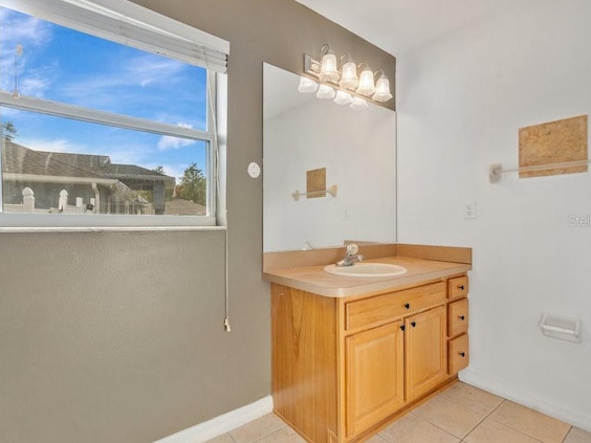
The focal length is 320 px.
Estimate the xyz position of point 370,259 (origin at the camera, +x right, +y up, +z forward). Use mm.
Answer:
(549, -276, 2357)

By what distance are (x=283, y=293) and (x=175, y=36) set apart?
4.52 ft

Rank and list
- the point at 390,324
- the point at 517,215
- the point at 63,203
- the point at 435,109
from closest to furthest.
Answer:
the point at 63,203
the point at 390,324
the point at 517,215
the point at 435,109

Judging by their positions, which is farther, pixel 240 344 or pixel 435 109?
pixel 435 109

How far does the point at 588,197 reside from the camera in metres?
1.68

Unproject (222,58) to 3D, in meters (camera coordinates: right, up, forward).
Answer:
(-0.37, 0.83, 1.64)

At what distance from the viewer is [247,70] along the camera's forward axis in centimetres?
175

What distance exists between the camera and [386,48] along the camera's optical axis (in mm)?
2449

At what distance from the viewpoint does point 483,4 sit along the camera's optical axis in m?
1.95

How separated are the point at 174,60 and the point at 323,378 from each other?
5.65 ft

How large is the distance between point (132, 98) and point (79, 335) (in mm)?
1070

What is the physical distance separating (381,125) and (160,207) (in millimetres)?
1760

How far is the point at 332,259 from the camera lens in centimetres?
216

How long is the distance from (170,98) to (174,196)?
19.5 inches

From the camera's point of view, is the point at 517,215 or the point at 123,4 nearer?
the point at 123,4

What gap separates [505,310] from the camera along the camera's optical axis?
2.01 meters

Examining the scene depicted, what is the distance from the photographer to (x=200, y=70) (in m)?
1.73

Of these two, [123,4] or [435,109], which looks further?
[435,109]

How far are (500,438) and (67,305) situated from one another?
83.0 inches

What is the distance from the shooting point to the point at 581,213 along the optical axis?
5.59 feet

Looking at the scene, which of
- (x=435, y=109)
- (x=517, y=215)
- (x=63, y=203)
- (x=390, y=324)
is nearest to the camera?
(x=63, y=203)

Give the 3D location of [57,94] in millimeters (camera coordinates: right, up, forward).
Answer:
(-986, 524, 1332)

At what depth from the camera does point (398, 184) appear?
259 cm
